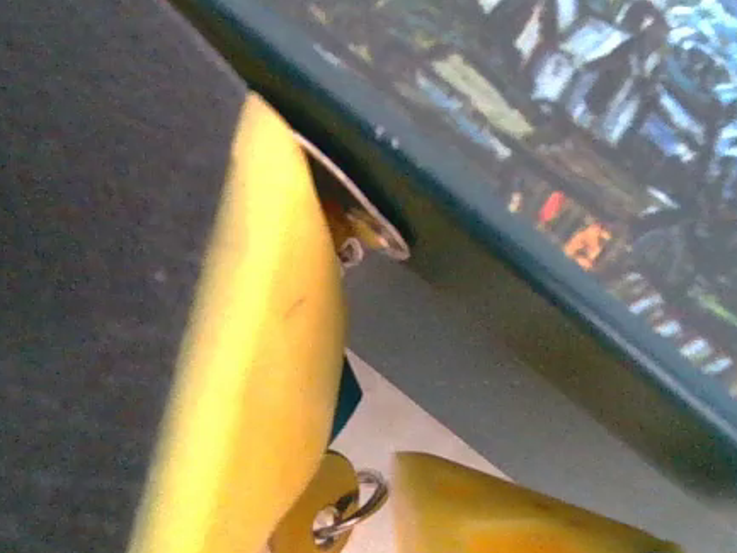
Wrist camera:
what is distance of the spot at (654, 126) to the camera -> Around 2.3 inches
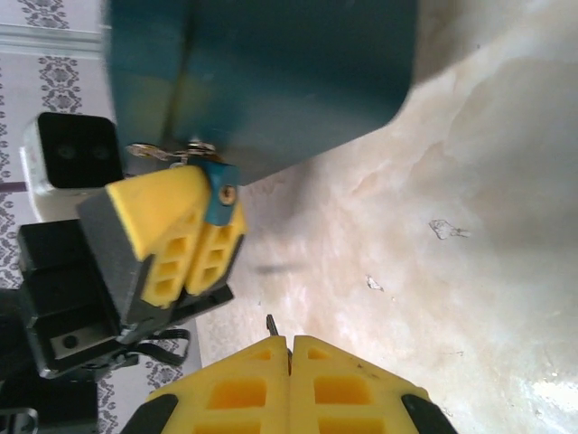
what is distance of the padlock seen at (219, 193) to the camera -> Around 5.5 inches
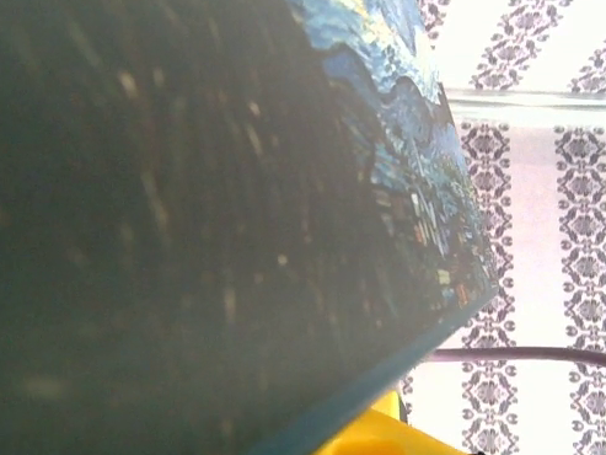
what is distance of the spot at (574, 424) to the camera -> Around 24.9 inches
